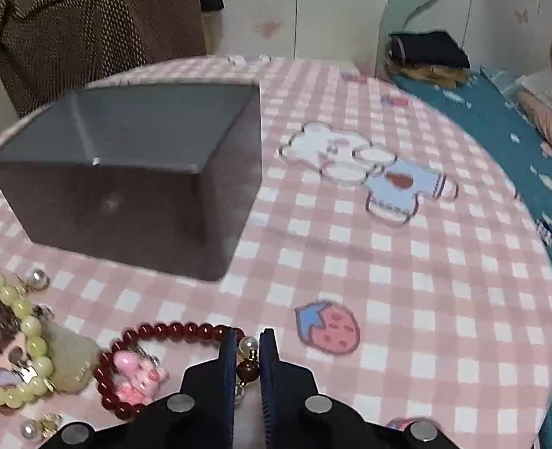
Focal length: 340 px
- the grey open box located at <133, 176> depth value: 127 millimetres.
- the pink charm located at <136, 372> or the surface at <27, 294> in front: The pink charm located at <136, 372>.
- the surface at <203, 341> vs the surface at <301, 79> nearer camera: The surface at <203, 341>.
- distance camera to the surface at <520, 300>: 159 millimetres.
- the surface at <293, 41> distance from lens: 1373 millimetres.
